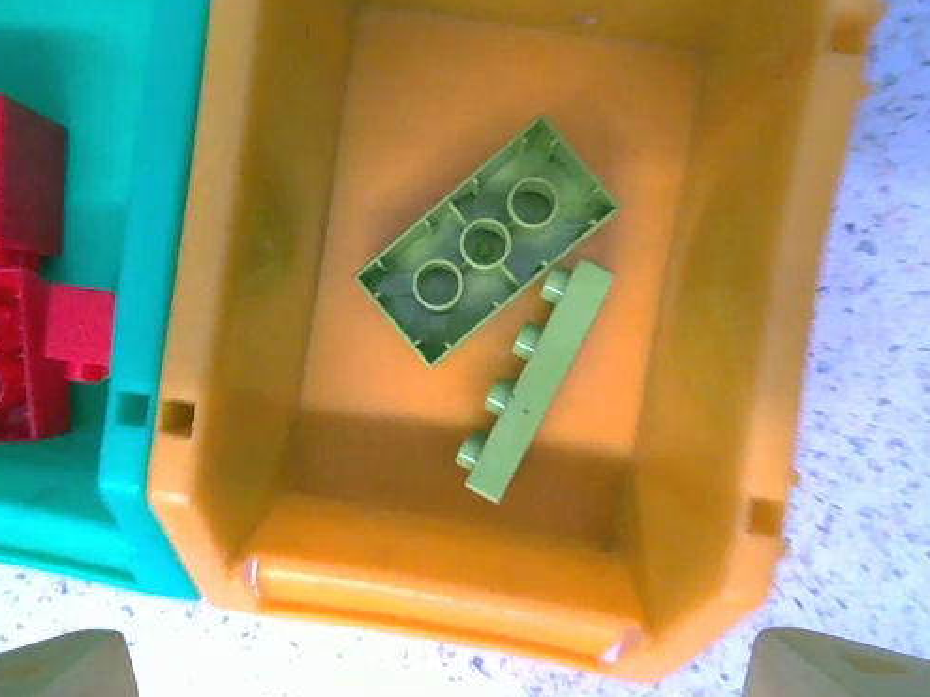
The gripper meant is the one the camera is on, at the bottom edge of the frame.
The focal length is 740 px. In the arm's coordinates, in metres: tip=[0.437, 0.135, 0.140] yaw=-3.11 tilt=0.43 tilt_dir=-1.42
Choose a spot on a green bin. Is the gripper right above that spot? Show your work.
Green bin: at (162, 216)
Spot straight below the gripper: (460, 498)
Offset right in the image ≈ -0.054 m
Offset up in the image ≈ 0.067 m
Image right, in the arm's axes = (cos(yaw), sin(yaw)) = (cos(-3.11), sin(-3.11)) = (-1.000, -0.032)
Image up, in the arm's axes = (-sin(yaw), cos(yaw)) = (0.032, -1.000)
Move = offset right * image right + offset up * image up = -0.054 * (-1.000, -0.032) + 0.067 * (0.032, -1.000) = (0.056, -0.065) m
Goal = tip + move = (0.437, 0.135) + (0.056, -0.065) = (0.493, 0.070) m
Distance to move = sqrt(0.056^2 + (-0.065)^2) = 0.086 m
Lined up (within 0.02 m)? 0.086 >= 0.02, so no
